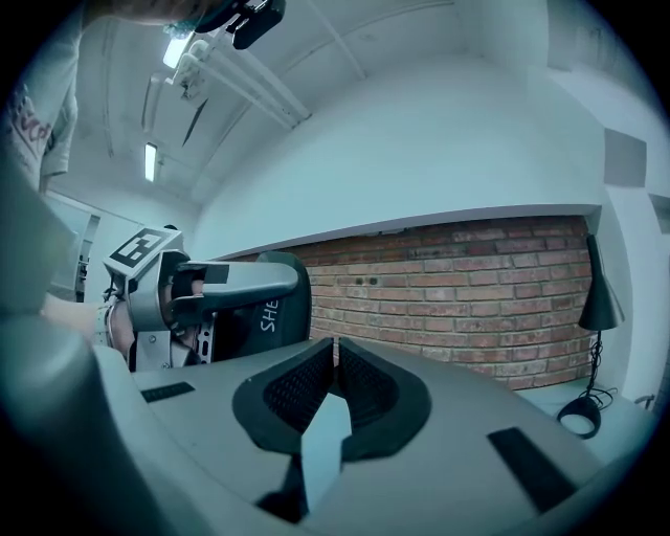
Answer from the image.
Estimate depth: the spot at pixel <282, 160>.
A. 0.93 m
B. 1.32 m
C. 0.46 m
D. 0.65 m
B

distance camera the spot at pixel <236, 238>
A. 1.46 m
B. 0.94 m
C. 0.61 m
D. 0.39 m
A

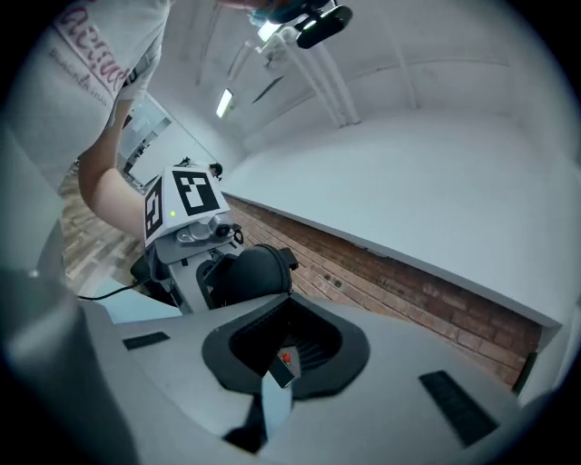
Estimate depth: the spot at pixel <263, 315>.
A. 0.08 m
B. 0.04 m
A

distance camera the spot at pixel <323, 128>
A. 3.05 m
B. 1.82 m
B

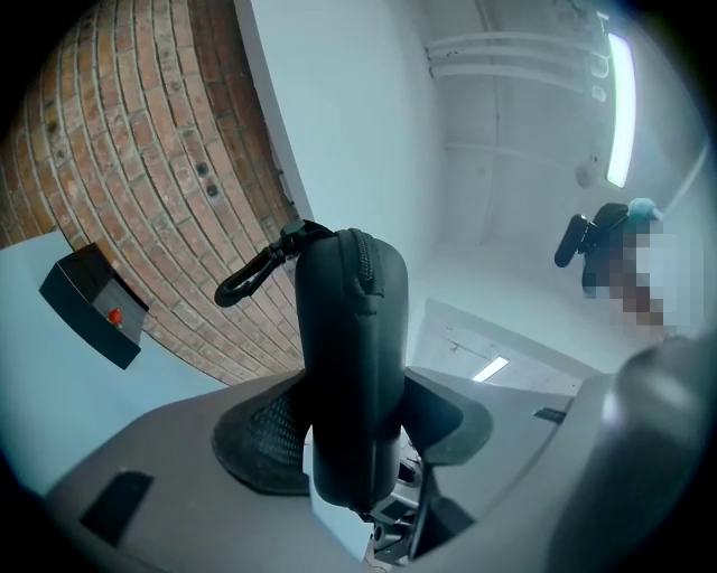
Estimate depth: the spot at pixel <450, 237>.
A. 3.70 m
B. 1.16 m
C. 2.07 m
C

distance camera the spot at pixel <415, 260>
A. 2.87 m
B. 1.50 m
B

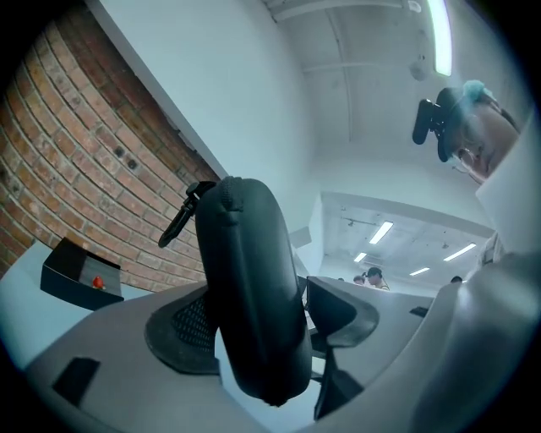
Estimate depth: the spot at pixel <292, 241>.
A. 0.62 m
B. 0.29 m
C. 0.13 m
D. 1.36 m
D

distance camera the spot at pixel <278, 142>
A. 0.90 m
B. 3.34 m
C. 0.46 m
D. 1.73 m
A

